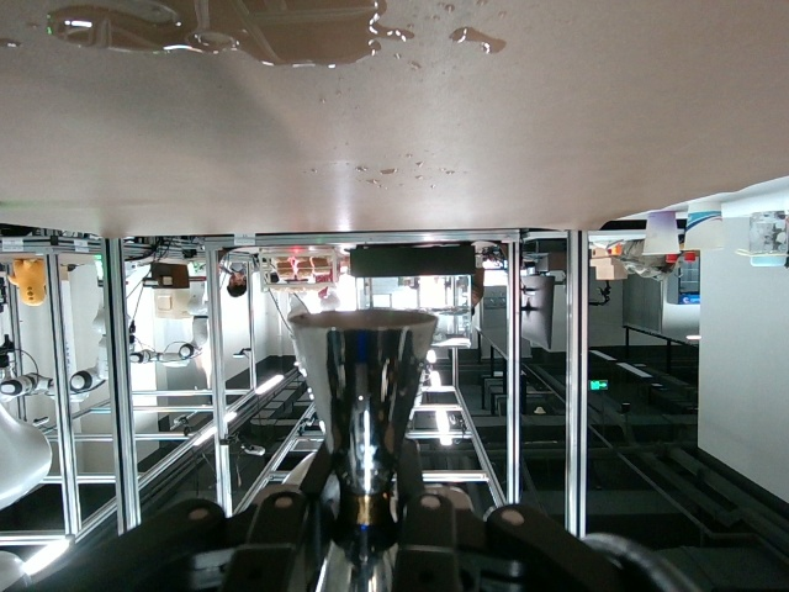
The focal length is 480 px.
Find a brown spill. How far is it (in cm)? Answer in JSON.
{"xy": [329, 33], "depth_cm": 19.8}
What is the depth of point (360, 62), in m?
0.226
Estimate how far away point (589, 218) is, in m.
1.027
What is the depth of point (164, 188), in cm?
53.7
